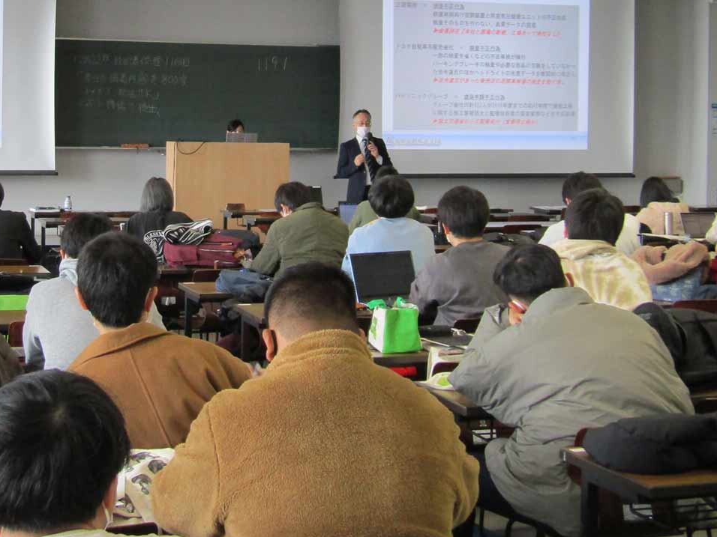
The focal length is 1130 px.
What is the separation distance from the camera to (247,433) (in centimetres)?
190

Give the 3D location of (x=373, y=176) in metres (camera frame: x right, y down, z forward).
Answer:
(0.13, -0.81, 9.89)

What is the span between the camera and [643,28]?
41.0ft

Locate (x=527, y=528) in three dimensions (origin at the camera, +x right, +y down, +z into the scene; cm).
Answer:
(64, 99, 427)

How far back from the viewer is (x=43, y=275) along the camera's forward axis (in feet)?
18.7

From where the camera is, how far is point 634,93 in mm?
12279

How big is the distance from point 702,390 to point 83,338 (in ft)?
6.64

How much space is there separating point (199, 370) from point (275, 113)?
8964 millimetres

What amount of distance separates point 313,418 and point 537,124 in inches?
410

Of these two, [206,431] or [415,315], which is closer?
[206,431]

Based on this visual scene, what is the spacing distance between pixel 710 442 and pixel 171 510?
1362 mm

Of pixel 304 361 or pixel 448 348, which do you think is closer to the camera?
pixel 304 361

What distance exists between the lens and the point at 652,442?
2.60 metres

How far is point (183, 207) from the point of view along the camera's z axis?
383 inches

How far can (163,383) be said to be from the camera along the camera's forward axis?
2600 mm

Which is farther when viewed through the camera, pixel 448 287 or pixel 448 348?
pixel 448 287

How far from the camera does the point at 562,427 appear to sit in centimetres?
310

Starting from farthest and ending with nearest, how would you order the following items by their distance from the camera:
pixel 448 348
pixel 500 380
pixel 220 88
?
1. pixel 220 88
2. pixel 448 348
3. pixel 500 380

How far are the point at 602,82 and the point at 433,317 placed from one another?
7.90 m

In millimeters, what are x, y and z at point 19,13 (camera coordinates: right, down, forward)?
(-3072, -2320, 10298)

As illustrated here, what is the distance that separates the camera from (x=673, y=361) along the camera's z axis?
3.72 m

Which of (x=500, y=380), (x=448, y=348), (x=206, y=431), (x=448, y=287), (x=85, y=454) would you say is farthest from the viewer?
(x=448, y=287)

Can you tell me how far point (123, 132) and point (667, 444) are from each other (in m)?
9.09
